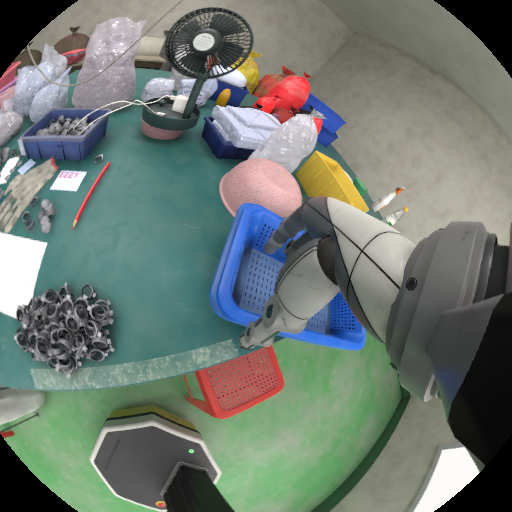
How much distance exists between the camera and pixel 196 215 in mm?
344

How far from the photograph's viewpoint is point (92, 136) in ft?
0.780

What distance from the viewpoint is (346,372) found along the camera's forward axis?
4.269 ft

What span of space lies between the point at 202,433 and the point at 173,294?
97.5 cm

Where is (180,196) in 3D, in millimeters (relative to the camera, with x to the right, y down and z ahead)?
(-152, -120, 344)

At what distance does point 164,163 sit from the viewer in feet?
1.177

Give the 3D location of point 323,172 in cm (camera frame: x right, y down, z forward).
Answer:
(21.7, -26.8, 53.6)

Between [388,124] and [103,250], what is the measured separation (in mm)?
2973

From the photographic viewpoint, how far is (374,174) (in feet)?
6.448

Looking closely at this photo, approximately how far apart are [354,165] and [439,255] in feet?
9.297

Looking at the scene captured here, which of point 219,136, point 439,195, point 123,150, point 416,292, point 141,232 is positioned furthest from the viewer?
point 439,195

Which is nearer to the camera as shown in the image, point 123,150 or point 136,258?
point 136,258

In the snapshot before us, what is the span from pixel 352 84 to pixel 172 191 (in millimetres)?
3414

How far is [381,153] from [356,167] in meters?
0.435

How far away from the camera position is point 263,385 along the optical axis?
20.85 inches

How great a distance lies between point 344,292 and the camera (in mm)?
69

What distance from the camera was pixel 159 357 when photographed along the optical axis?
0.684 ft

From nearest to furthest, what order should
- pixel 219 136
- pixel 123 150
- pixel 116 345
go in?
1. pixel 116 345
2. pixel 123 150
3. pixel 219 136

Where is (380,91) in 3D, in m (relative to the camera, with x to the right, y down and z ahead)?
(1.770, -2.338, 1.497)

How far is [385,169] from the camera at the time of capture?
1822 mm

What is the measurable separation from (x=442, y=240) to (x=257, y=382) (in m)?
0.651

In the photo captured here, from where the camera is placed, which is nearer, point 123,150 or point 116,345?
point 116,345

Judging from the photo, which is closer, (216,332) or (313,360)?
(216,332)
